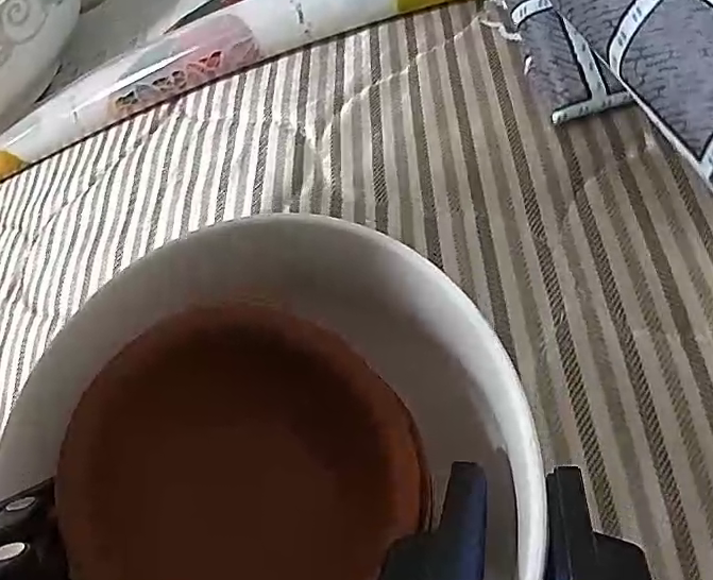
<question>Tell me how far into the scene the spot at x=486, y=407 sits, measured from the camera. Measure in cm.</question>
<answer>11.0</answer>
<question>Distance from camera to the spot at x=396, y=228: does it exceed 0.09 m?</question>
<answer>yes</answer>
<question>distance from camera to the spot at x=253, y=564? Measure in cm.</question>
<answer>11.9</answer>
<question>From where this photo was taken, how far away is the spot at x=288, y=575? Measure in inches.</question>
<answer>4.6</answer>
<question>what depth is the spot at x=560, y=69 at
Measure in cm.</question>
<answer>19.7</answer>
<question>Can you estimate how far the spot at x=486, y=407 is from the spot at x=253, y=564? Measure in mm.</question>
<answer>55</answer>
